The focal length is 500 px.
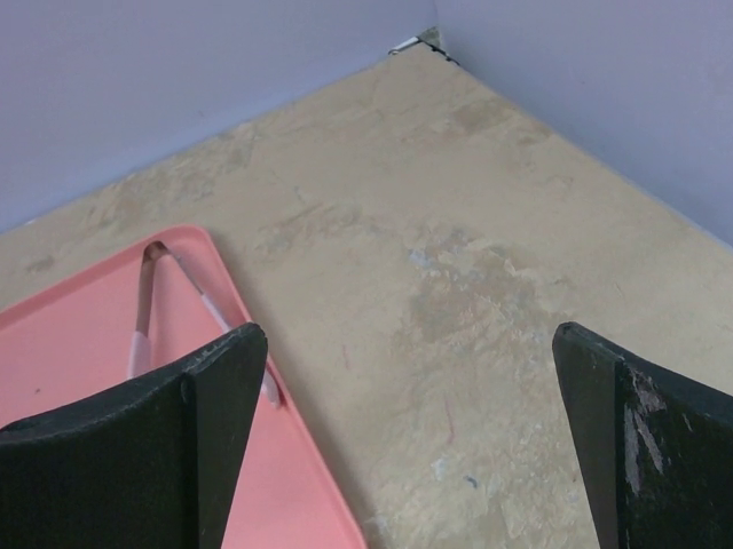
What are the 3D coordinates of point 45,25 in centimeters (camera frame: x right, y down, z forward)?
(-25.1, -19.6, 41.7)

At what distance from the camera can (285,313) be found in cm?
32.7

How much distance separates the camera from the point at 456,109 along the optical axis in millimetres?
429

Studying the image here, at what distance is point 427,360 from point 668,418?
0.203 meters

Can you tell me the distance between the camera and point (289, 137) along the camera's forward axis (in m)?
0.458

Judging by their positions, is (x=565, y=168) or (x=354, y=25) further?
(x=354, y=25)

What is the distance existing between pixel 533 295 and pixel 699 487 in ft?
0.742

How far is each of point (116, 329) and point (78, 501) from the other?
31.2cm

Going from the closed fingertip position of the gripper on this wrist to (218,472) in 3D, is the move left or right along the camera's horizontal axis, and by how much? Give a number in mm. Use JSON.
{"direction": "left", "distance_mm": 47}

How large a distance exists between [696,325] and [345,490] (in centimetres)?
20.6

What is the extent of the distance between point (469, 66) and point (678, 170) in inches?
10.59

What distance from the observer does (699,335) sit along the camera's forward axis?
0.249 metres

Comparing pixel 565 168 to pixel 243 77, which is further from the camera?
pixel 243 77

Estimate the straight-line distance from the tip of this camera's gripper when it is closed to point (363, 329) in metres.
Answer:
0.157

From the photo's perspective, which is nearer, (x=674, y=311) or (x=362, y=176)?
(x=674, y=311)

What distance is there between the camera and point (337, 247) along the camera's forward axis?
355mm

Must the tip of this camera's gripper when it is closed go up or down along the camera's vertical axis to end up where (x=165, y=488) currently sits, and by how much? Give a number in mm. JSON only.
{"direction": "down", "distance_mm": 22}

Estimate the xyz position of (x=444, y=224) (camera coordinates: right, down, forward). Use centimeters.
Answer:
(5.5, -3.5, 34.5)

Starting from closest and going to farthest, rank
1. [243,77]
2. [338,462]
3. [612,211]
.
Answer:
[338,462], [612,211], [243,77]

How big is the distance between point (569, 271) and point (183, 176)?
0.337 m

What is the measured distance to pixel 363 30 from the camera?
0.521 meters

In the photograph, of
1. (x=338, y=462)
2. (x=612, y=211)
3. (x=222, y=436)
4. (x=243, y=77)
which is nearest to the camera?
(x=222, y=436)

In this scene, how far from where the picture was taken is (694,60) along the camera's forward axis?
28.8 cm

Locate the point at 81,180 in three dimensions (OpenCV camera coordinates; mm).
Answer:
(-265, -88, 493)

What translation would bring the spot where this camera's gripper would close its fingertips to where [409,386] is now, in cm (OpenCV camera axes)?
(1.1, 4.4, 12.5)

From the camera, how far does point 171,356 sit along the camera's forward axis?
327 millimetres

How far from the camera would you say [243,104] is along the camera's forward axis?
51.4cm
